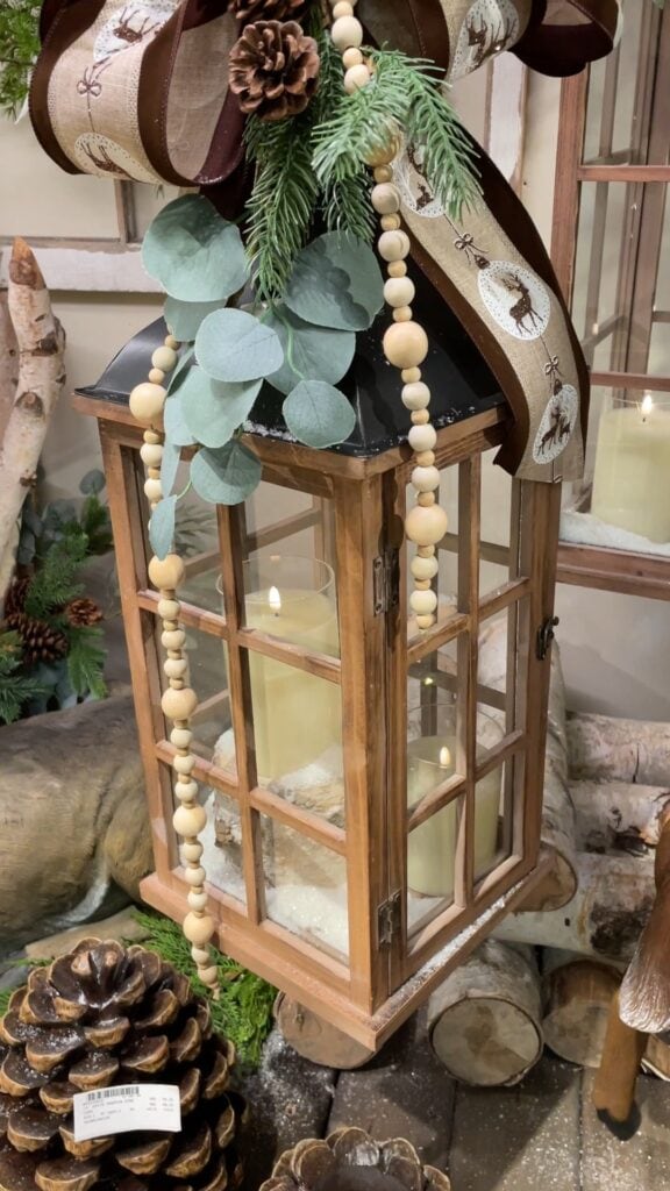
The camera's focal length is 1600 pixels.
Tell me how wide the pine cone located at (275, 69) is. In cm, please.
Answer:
About 6.3 centimeters
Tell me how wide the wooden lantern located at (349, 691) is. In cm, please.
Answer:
About 32.3 centimeters
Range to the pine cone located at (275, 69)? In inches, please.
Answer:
About 39.9 inches
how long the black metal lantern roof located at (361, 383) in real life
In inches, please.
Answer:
About 11.6 inches
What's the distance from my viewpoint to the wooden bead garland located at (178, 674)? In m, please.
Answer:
About 1.216 meters
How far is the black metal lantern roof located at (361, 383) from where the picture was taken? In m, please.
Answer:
About 1.098 meters
